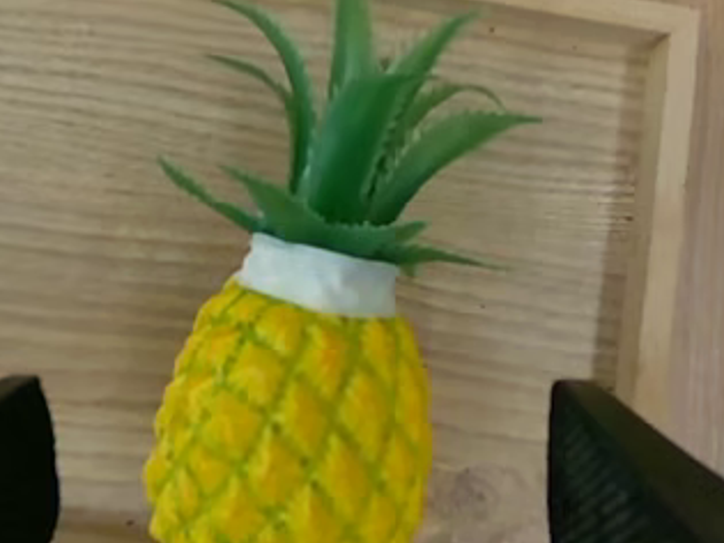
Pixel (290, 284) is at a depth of 17.9 cm.
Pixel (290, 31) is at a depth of 23.1 cm.
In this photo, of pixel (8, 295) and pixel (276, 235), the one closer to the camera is pixel (276, 235).
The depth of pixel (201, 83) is 23.0 cm.
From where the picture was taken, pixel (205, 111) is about 23.0 cm away.
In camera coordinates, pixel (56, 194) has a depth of 22.8 cm.
